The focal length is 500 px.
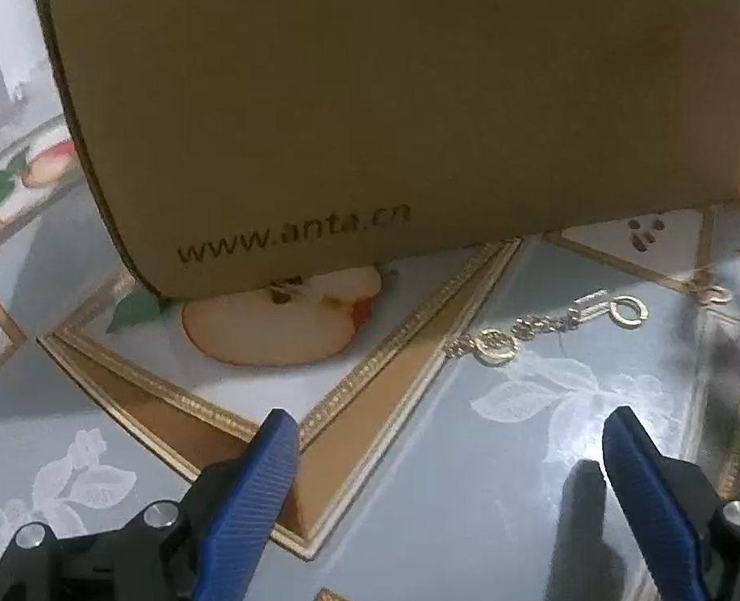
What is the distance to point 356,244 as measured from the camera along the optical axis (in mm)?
165

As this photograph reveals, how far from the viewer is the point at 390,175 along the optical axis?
0.482ft

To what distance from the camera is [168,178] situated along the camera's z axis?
0.131 metres

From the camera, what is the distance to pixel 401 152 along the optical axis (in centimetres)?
14.1

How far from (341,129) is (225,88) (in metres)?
0.035

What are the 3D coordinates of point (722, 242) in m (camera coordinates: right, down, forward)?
(0.151, -0.025, 0.174)

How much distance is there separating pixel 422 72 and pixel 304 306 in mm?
82

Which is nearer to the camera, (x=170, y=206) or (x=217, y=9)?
(x=217, y=9)

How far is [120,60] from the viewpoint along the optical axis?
0.334 ft

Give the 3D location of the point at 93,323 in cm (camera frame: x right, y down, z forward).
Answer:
(-10.3, 0.9, 16.3)

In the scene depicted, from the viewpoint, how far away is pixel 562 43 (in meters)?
0.121

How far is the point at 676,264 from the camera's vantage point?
0.547ft

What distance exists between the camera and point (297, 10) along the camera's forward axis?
0.103 meters

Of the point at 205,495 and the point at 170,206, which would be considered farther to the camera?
the point at 170,206

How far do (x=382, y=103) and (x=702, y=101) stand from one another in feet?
0.403

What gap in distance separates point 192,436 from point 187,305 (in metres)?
0.052

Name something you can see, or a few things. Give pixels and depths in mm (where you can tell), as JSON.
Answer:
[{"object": "gold chain bracelet", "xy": [530, 335]}, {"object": "fruit-patterned tablecloth", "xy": [530, 504], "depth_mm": 112}, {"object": "gold ring", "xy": [629, 310]}, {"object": "open cardboard box", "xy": [417, 101], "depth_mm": 129}]
